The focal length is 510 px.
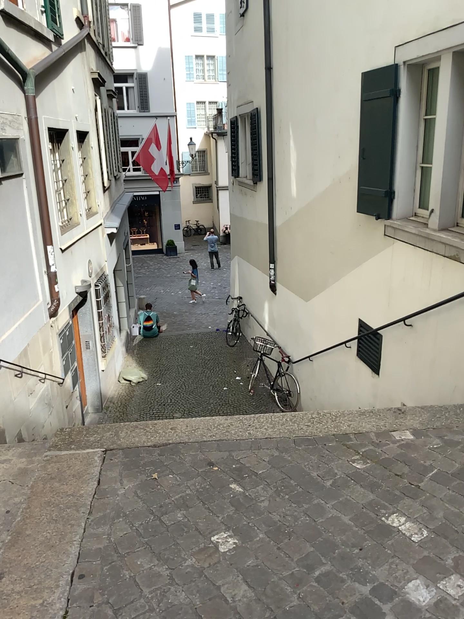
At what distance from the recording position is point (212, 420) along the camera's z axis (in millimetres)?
3092

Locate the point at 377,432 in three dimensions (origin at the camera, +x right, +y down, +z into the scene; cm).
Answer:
(82, 73, 289)

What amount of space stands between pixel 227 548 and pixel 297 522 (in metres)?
0.33

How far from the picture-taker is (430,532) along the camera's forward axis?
2.08 metres

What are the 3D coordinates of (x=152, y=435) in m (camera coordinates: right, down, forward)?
(-0.45, 0.76, 2.96)

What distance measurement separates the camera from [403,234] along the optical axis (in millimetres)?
4543

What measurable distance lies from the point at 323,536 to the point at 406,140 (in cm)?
347

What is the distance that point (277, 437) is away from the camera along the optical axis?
2.87 meters

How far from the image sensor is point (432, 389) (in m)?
4.57

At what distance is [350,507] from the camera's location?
2.25 meters

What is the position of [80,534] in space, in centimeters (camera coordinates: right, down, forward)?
(-64, 98, 217)

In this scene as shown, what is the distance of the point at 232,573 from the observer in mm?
1923

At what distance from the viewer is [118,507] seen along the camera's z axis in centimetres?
233

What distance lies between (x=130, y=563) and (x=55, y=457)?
0.96m

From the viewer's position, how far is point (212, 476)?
2545 mm

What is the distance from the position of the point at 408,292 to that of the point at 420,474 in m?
2.42

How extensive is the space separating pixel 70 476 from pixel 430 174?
360 centimetres

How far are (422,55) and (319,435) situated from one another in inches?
124
